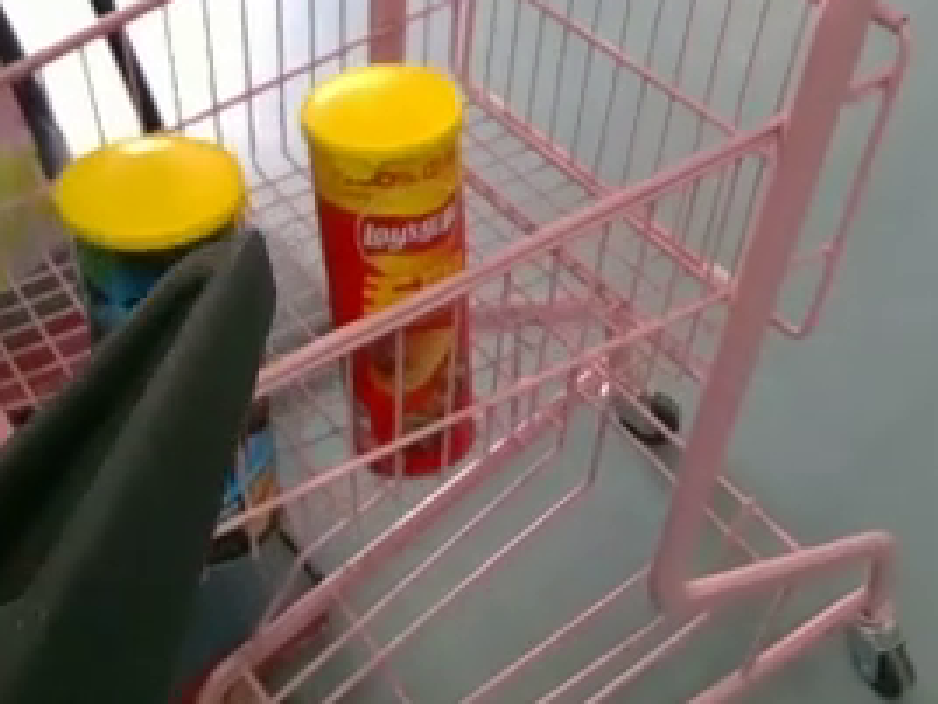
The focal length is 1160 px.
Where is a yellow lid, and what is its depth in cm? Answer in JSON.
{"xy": [152, 194], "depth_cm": 42.9}
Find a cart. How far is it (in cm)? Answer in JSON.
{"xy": [565, 593], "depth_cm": 110.9}
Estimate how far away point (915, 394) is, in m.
1.300
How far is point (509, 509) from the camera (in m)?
1.163
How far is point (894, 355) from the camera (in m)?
1.335
